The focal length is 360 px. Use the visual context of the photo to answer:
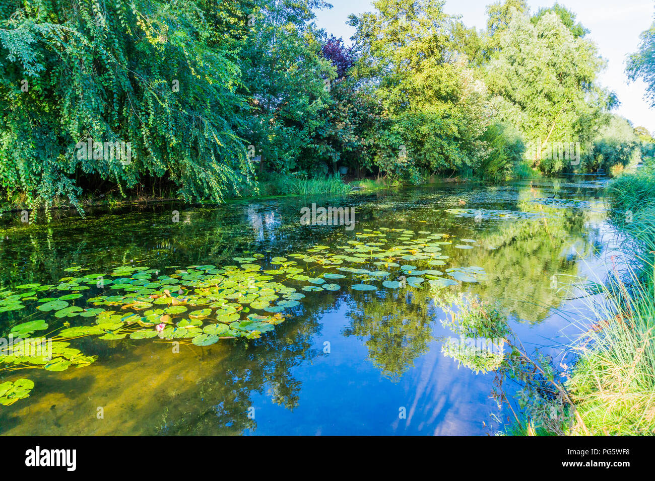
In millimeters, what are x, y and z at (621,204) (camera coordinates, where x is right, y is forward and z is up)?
(7615, 9422, 933)

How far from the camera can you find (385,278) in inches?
171

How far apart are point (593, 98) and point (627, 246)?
26.0 metres

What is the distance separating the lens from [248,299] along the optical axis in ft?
11.7

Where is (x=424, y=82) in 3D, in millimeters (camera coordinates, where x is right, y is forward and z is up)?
(4900, 18281, 7939)

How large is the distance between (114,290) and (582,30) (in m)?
41.6

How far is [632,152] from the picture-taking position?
1254 inches

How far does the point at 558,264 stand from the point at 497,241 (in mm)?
1431

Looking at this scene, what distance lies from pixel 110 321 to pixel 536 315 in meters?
3.81

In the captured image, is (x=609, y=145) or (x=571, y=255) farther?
(x=609, y=145)

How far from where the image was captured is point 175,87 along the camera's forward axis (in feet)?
25.0

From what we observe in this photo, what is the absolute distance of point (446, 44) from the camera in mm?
18219

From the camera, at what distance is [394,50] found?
18234 millimetres

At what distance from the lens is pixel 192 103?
8.12 meters

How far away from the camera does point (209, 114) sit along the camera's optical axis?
8438mm

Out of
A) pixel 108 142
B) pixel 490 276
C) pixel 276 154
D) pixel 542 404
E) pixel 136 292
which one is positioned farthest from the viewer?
pixel 276 154

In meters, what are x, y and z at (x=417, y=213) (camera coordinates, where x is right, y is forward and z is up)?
(2.42, 9.79, 0.73)

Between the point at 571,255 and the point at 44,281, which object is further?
the point at 571,255

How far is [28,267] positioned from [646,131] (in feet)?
219

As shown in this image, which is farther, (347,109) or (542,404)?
(347,109)

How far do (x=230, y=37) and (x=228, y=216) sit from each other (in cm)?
676

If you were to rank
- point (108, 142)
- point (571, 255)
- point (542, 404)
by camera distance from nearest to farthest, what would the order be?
point (542, 404) → point (571, 255) → point (108, 142)

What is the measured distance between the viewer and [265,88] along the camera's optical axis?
14.0 metres
